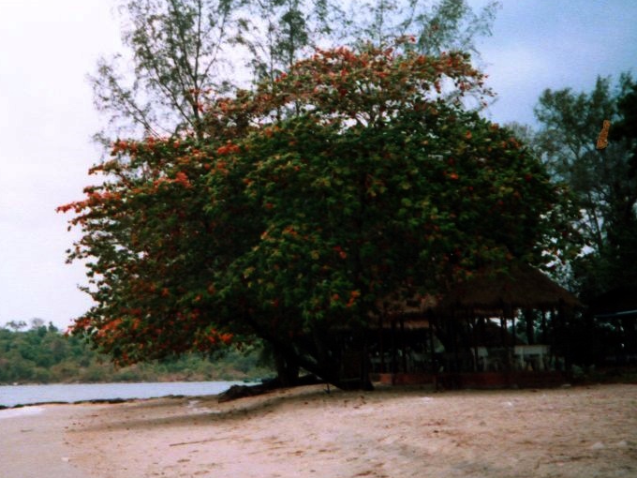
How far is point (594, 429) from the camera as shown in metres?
9.74

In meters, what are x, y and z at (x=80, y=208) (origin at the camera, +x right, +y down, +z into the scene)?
(-5.65, -0.72, 20.14)

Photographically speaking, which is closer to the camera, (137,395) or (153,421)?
(153,421)

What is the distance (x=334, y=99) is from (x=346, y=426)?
9498 millimetres

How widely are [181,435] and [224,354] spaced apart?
12.3 meters

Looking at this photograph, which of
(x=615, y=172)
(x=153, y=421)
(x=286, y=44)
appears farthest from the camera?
(x=615, y=172)

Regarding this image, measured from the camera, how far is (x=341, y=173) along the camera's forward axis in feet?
60.4

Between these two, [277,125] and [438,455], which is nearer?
[438,455]

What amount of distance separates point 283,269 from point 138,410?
14.2 m

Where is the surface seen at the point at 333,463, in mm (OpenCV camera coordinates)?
(173, 2662, 10449)

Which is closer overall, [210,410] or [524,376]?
[524,376]

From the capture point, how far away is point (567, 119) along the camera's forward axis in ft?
125

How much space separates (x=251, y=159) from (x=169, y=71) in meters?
9.68

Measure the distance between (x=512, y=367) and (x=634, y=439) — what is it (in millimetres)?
12055

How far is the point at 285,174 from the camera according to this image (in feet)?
60.7

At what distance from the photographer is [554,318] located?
2396 centimetres

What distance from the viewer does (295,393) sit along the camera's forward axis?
23.4 meters

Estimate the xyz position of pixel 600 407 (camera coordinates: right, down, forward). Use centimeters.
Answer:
(381, 228, 1231)

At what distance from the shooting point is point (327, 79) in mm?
20582

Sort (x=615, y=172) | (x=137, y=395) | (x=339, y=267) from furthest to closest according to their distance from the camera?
(x=137, y=395)
(x=615, y=172)
(x=339, y=267)

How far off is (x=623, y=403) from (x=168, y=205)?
10821 millimetres

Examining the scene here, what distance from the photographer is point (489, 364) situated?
2120 cm

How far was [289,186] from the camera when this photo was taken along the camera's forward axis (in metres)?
18.9
